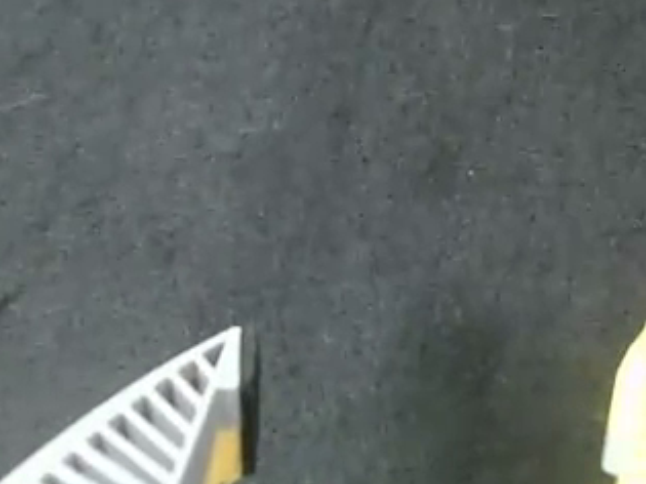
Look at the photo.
(1) the spot at (89, 167) or the spot at (35, 474) nearer to camera
Tell me briefly.
Solution: The spot at (35, 474).
(2) What is the distance between the camera and the spot at (271, 249)? A rough figure will do. Tell me briefly.
Solution: Its depth is about 173 millimetres.
(3) Work out how far the spot at (505, 323) is from the camera's viewpoint. A rough figure will do. Tell me briefly.
Solution: About 165 millimetres from the camera.
(4) how far is the spot at (587, 245) from the spot at (308, 31) in real life
A rough figure will do. Tell me briefly.
Solution: roughly 67 millimetres
(5) Give me the range from the camera to the spot at (308, 31). A rough figure will do. Tell me briefly.
Solution: About 182 millimetres from the camera.
(6) Need depth of the spot at (587, 245) from the camera. A rough figure will do. Tell me briefly.
Solution: I'd say 166 millimetres.
(7) Need depth of the spot at (46, 214) from the camera. A rough figure will do. Tell me briefly.
Solution: The spot at (46, 214) sits about 181 millimetres away.
